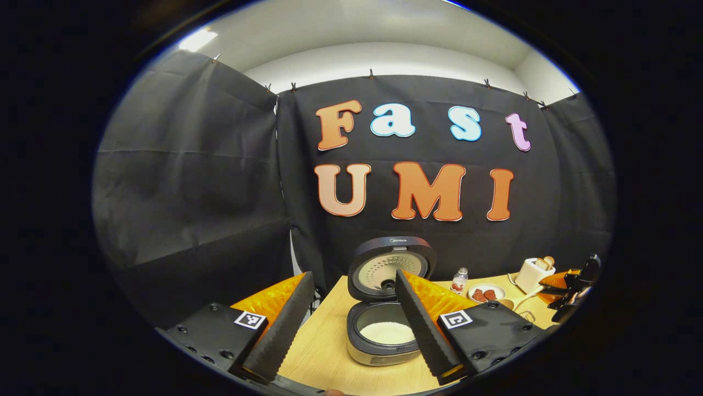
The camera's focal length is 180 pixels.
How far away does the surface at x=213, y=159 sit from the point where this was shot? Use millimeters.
516 mm

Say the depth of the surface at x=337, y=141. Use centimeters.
82.7 cm

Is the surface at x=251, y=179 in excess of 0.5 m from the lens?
yep

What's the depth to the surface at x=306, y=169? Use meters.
0.910 m

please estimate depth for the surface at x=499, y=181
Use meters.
0.644 m

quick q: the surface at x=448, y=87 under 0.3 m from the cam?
nope

